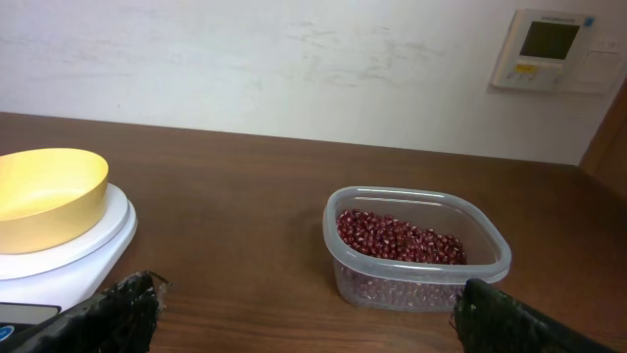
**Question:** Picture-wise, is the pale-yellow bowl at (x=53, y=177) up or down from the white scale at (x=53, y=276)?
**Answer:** up

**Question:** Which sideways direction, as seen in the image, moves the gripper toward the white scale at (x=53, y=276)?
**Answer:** left

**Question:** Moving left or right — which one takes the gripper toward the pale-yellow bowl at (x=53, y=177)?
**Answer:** left

